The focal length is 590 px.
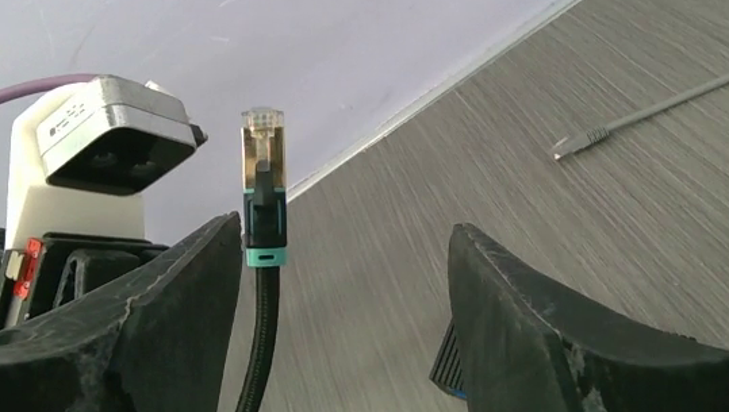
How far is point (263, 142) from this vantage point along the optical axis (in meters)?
0.155

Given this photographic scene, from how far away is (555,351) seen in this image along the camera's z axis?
0.072 metres

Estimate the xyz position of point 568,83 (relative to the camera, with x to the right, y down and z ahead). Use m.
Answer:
(0.169, -0.103, 0.484)

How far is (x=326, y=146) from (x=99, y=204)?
0.435 metres

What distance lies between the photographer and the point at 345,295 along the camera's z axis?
0.483 meters

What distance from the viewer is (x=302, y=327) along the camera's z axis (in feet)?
1.601

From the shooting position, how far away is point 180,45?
0.522 metres

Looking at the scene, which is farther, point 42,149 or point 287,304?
point 287,304

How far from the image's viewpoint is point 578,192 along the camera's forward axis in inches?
16.70

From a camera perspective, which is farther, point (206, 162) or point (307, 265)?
point (206, 162)

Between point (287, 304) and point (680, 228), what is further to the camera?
point (287, 304)

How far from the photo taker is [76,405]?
0.062m

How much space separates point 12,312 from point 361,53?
449mm

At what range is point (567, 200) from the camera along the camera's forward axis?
42.5 cm

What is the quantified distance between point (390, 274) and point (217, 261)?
0.354m

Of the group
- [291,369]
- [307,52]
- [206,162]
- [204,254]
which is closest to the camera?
[204,254]

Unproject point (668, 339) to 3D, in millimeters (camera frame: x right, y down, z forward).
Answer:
(39, 17, 76)

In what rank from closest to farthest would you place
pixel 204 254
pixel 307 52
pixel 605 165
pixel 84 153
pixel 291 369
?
pixel 204 254, pixel 84 153, pixel 605 165, pixel 291 369, pixel 307 52

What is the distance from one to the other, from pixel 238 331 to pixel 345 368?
0.125 meters

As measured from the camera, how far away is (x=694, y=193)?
381 millimetres

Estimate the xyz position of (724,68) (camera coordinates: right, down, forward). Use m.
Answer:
(0.258, -0.099, 0.417)

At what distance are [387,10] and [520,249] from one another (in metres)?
0.275

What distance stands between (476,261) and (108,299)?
0.214ft
